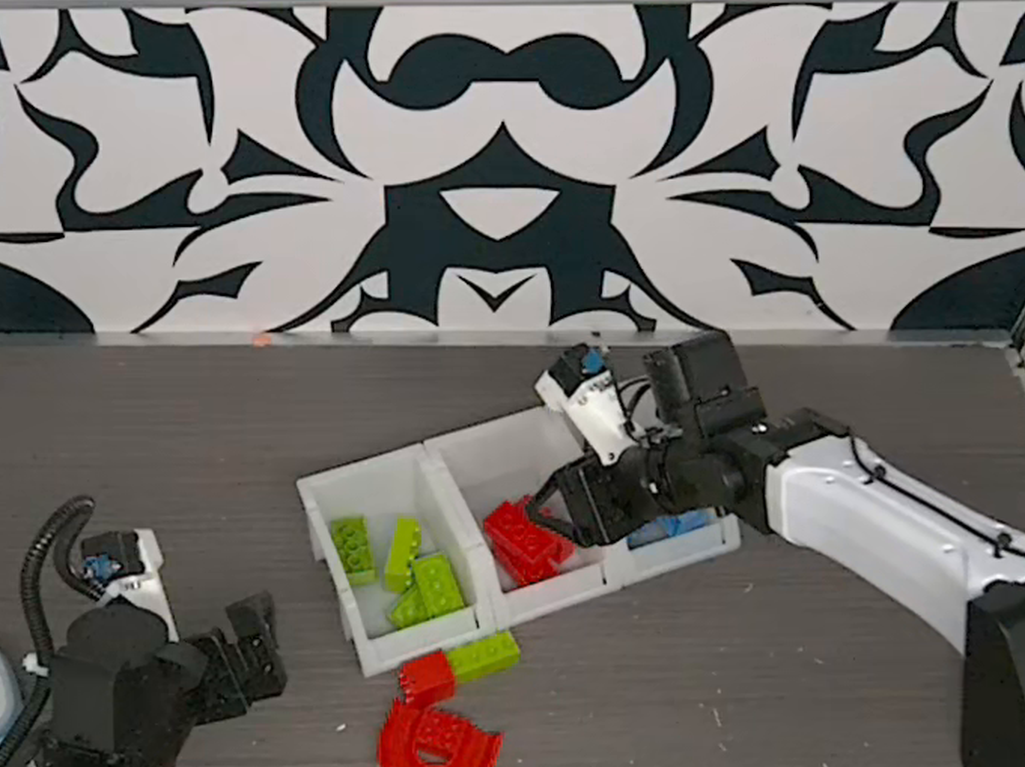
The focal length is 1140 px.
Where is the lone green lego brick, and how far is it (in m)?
(351, 533), 1.044 m
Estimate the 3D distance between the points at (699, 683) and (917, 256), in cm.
54.9
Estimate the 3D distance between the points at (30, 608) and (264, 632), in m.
0.197
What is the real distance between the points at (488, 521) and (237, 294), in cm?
41.4
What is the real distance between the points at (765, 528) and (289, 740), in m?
0.440
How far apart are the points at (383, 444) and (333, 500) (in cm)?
7.0
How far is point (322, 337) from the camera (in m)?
1.287
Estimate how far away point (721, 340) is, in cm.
78.5
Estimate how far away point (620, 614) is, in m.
1.019
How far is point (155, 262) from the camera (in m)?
1.209
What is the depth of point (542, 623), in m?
0.991
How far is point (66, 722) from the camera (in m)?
0.633
